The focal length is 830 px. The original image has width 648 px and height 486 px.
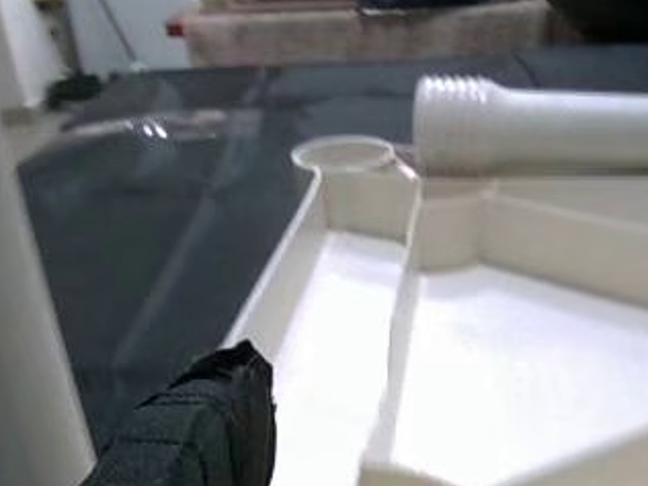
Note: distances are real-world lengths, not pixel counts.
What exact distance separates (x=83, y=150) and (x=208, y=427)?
0.547 metres

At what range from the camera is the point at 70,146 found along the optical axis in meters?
0.613

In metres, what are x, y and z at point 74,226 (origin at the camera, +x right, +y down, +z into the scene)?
(-0.136, -0.008, 0.463)

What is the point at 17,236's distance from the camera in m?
0.149

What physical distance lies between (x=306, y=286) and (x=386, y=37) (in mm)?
836

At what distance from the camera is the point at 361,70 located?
77.3cm

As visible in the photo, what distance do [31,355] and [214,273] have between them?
0.776ft

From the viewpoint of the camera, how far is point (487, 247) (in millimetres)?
358

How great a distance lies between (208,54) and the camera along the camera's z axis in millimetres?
1150

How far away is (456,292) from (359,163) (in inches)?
4.72

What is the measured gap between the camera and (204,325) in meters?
0.341

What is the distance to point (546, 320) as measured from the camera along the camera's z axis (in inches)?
12.12

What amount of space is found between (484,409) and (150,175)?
1.099 ft

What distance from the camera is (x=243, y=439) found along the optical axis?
92 mm

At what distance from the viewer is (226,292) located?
369 millimetres

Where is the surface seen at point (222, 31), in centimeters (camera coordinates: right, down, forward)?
(-13.6, -28.3, 114.0)

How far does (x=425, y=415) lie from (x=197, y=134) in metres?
0.403

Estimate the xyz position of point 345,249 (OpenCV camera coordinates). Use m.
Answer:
(0.010, 0.004, 0.395)
